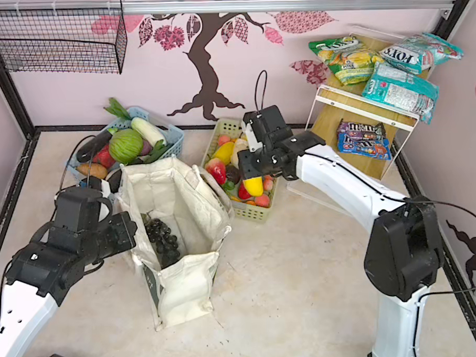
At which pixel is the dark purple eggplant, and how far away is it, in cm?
(85, 154), 104.6 cm
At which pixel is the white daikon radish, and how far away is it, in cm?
(152, 134), 114.4 cm
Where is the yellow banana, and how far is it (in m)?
(223, 153), 1.103 m
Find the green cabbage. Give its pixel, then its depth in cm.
(126, 144), 103.7 cm
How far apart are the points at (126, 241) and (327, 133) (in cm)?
61.3
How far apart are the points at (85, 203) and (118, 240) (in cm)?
13.4
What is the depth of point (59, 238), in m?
0.56
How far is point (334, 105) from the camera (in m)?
0.82
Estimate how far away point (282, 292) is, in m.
0.90
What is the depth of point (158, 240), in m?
0.95
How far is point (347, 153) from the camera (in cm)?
93.7
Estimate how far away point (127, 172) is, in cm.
82.6
